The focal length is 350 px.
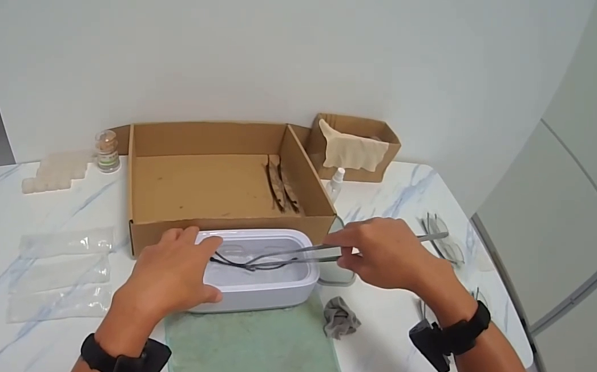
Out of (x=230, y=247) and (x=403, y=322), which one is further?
(x=403, y=322)

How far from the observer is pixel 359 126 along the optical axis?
0.79m

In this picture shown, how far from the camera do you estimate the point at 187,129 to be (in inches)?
27.82

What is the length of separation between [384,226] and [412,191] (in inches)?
18.86

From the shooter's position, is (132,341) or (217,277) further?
(217,277)

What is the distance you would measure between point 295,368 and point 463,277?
43.3cm

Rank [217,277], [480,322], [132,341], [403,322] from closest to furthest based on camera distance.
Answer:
1. [132,341]
2. [480,322]
3. [217,277]
4. [403,322]

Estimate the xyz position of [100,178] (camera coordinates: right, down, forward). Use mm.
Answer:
(-375, -25, 598)

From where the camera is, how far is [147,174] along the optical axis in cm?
62.7

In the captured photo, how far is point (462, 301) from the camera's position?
342mm

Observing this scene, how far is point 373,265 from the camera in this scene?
1.266 ft

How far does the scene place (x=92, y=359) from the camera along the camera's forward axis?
0.26 meters

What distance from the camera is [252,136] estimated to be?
0.76 m

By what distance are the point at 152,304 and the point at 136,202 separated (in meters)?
0.34

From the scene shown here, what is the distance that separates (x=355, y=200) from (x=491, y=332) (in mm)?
462

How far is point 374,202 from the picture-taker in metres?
0.77

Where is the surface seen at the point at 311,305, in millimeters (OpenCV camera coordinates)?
(25, 183, 523)

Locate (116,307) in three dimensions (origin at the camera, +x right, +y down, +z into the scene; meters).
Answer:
(-0.175, 0.117, 0.293)

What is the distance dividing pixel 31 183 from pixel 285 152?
20.33 inches

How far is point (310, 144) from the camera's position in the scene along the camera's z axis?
2.584 feet

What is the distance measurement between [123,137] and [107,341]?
0.45 meters

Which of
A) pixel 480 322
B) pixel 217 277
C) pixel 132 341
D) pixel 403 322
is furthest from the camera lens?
pixel 403 322
